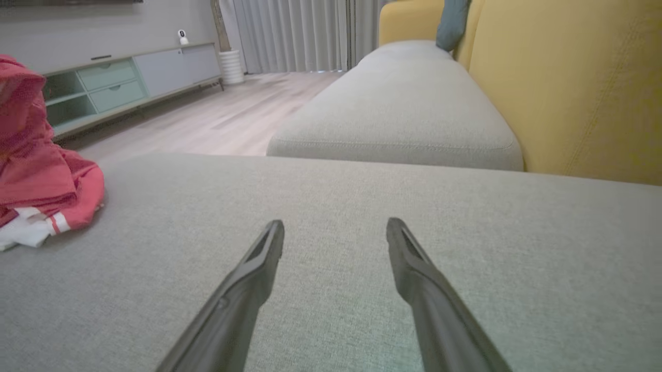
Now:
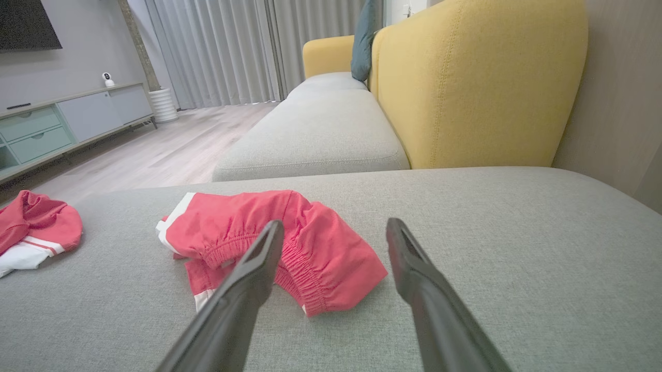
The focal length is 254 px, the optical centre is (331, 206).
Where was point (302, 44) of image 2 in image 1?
[379, 9]
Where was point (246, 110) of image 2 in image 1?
[311, 78]
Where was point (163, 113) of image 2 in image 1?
[231, 76]
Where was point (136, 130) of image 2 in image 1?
[204, 90]
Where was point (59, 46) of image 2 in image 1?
[140, 1]
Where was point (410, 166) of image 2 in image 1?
[526, 166]
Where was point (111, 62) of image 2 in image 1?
[187, 19]
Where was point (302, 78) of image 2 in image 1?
[374, 47]
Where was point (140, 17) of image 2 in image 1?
out of view
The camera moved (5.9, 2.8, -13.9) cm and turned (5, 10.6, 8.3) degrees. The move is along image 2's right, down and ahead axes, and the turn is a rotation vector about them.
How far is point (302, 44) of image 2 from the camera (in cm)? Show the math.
Match in image 1: (379, 9)
Lens distortion: small
Corrected for the turn = (379, 9) rotated by (-5, -10.6, -8.3) degrees = (305, 42)
Shift in x = 305 - 302 = 3 px, too small to triangulate
Depth by eye ~ 338.9 cm
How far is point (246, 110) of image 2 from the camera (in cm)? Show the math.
Match in image 1: (311, 78)
Lens distortion: small
Corrected for the turn = (311, 78) rotated by (-5, -10.6, -8.3) degrees = (247, 108)
Shift in y = 108 - 110 = -2 px, too small to triangulate
Depth by eye ~ 330.4 cm
